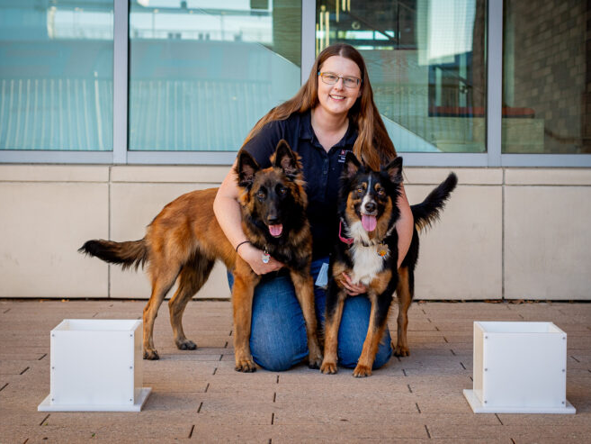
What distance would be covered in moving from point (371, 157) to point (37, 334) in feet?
8.09

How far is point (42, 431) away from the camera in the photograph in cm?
268

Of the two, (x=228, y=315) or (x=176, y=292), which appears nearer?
(x=176, y=292)

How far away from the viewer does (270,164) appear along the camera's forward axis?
12.4 ft

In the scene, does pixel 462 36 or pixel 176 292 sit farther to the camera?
pixel 462 36

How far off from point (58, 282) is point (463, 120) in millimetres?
3766

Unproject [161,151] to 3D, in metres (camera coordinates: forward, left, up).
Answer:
(5.97, 1.17, 0.61)

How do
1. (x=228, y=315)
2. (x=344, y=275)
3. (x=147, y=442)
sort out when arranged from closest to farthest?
1. (x=147, y=442)
2. (x=344, y=275)
3. (x=228, y=315)

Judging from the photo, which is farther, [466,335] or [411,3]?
[411,3]

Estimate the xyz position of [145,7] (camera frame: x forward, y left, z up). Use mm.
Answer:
(5962, 1310, 1868)

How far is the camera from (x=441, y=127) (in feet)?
19.7

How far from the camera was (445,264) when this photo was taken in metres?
5.74

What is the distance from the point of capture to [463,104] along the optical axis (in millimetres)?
6002

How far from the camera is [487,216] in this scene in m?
5.70

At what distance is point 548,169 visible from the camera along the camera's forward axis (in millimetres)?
5653

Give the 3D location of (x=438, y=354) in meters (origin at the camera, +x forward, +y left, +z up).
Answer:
(4.00, -0.84, -0.78)

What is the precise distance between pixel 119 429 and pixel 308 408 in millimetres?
809

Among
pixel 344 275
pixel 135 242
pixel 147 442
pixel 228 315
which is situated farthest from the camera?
pixel 228 315

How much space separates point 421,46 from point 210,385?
387 centimetres

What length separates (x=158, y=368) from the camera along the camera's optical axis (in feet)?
12.1

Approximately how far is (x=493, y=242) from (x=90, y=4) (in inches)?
158

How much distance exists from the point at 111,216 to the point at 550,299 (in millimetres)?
3751

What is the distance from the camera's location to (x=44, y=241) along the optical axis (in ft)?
18.8
